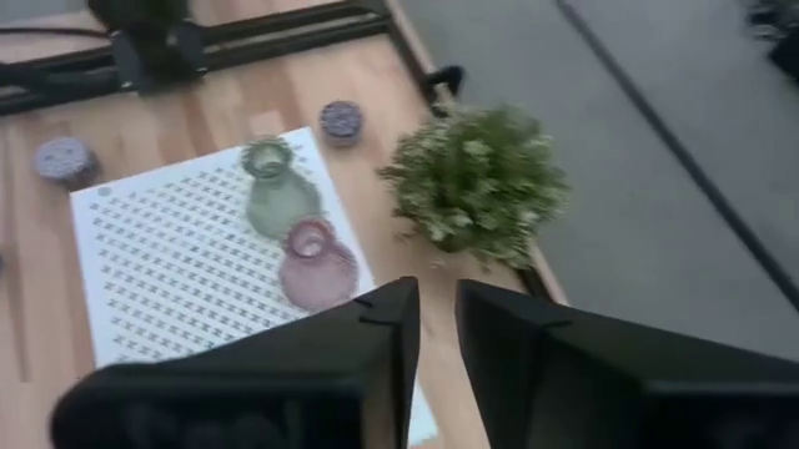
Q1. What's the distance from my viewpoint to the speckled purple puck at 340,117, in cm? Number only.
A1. 58.2

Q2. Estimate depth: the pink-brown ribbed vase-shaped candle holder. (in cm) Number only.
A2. 33.6

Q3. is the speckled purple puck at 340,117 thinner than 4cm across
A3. no

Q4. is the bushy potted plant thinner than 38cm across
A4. yes

